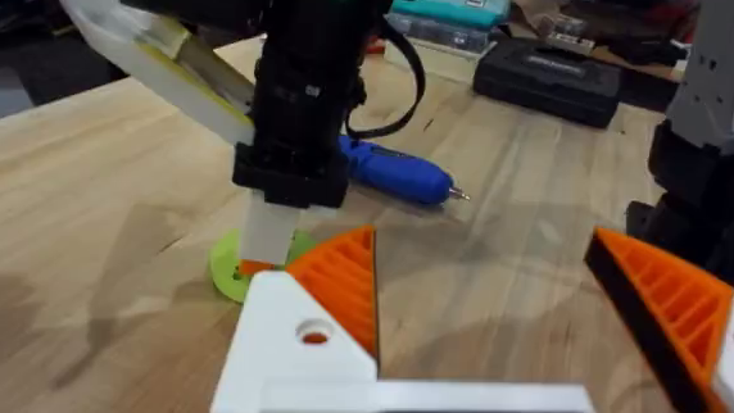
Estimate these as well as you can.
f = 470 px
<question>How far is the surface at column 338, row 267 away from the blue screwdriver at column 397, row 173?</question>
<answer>About 325 mm, straight-line.</answer>
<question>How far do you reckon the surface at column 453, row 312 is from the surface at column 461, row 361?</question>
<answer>I get 48 mm.</answer>
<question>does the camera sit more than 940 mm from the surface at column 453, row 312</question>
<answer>No.</answer>
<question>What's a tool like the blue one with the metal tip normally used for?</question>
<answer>Driving screws</answer>
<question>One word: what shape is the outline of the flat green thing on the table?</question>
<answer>Round</answer>
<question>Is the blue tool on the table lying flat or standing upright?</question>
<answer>It's lying flat on the table.</answer>
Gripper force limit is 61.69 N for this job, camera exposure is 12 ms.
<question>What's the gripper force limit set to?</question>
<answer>61.69 N</answer>
